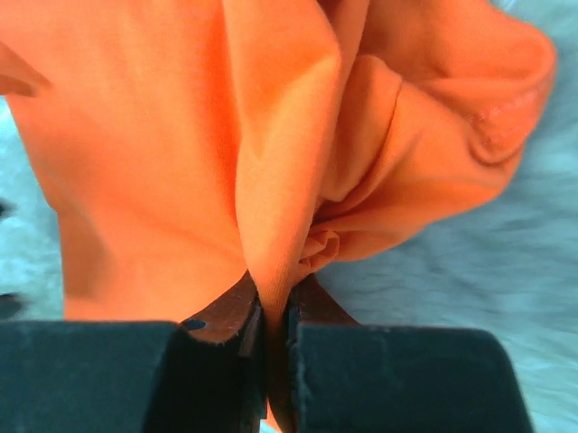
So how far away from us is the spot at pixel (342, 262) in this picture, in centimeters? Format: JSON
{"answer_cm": 16.4}
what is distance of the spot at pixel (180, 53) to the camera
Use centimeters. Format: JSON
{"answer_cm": 13.0}
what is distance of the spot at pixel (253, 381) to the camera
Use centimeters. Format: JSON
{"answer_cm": 6.5}
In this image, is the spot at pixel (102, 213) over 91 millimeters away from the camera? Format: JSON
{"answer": true}
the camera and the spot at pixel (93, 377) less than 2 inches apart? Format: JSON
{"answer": true}
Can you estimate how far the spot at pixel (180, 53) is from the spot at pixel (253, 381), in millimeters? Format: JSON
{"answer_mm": 116}
